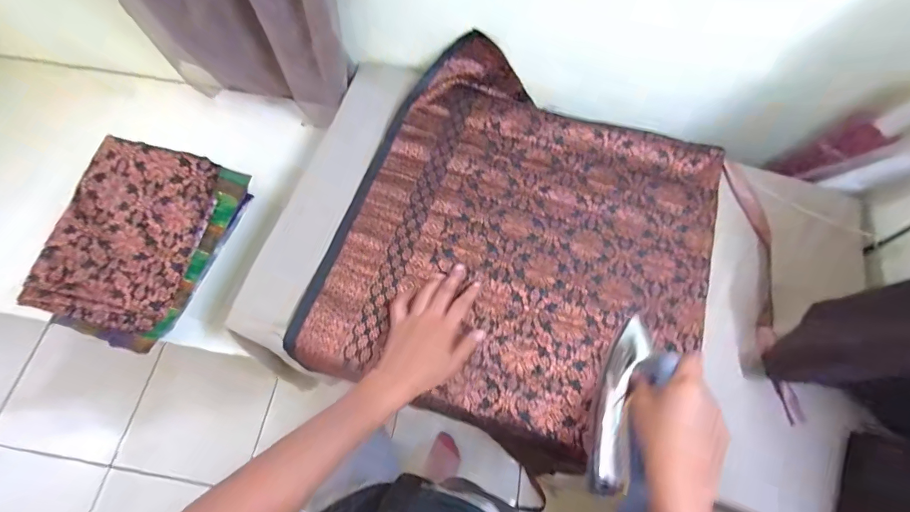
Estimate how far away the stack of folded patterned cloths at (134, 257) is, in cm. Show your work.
Edges: (185, 153), (85, 334)
True span ≈ 30.9 cm
Span in pixels = sqrt((185 - 85)^2 + (334 - 153)^2) = 207 px
Focal length ≈ 390 px
Depth = focal length * true span / span in pixels = 390 * 30.9 / 207 = 58.2 cm
